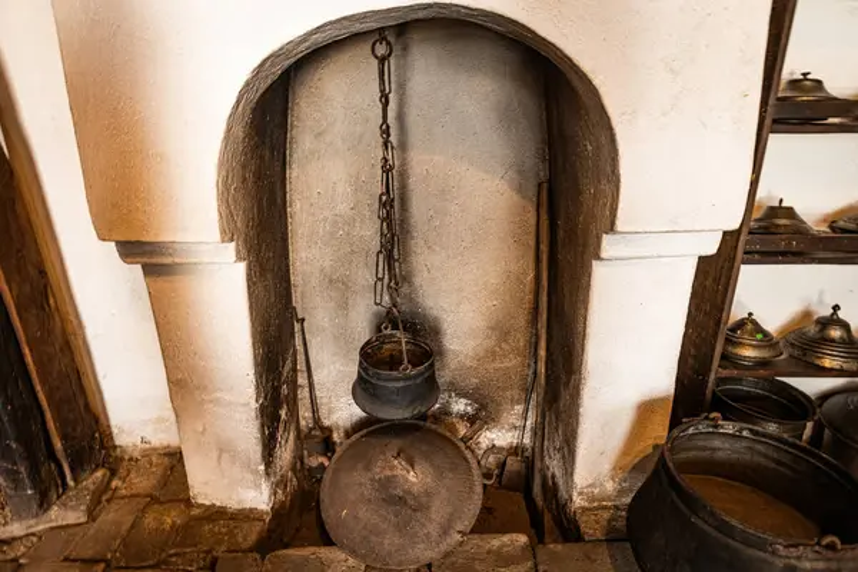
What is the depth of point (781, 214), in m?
1.929
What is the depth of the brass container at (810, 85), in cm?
179.6
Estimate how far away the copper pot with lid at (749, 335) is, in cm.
202.3
